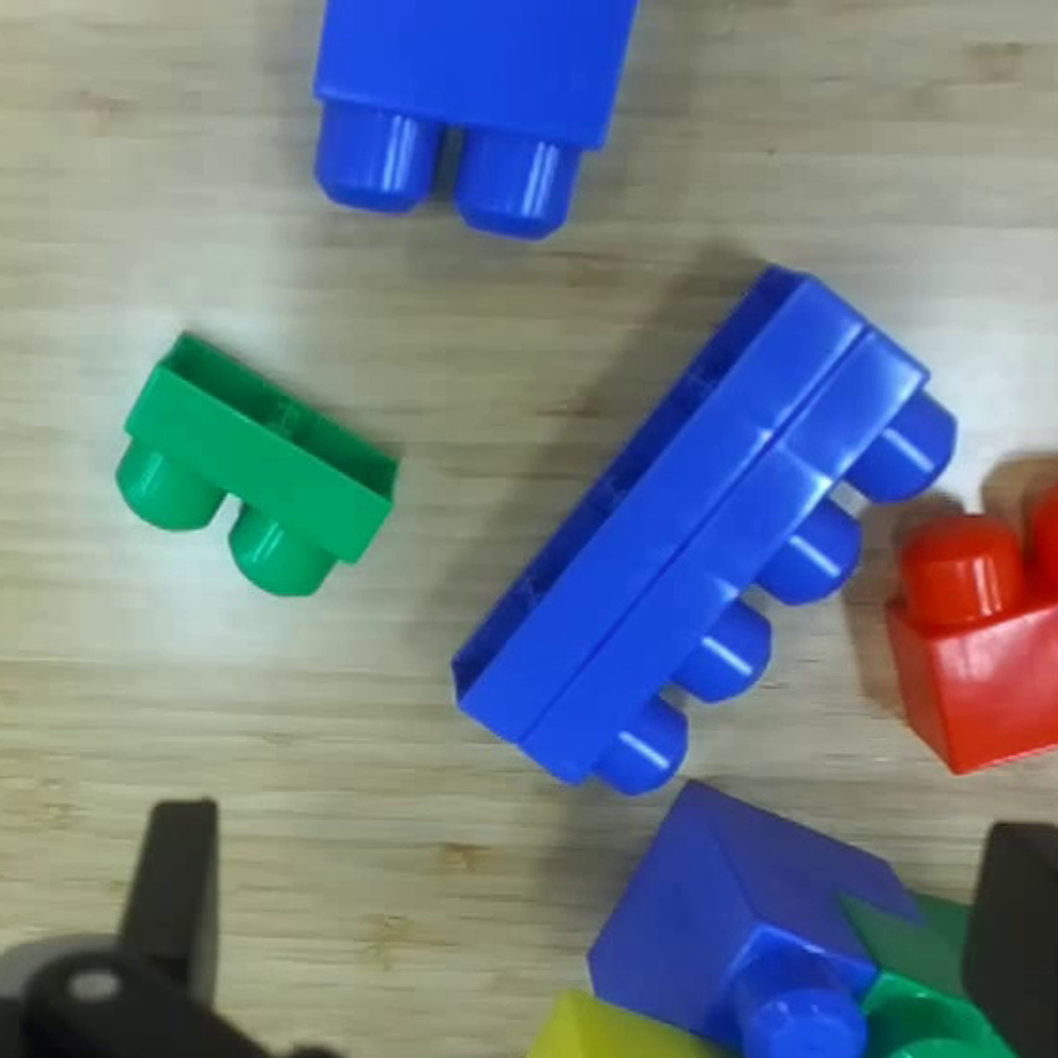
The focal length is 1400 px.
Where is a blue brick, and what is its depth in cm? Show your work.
Pixel: (493, 69)
Endpoints: (322, 119), (609, 119)
Span in the image = 609 - 322 = 287 px
Real span ≈ 6.1 cm
Depth = focal length · real span / span in the image = 1400 · 6.1 / 287 = 29.8 cm
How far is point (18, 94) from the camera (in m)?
0.323
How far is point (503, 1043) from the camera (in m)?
0.418
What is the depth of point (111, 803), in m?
0.391
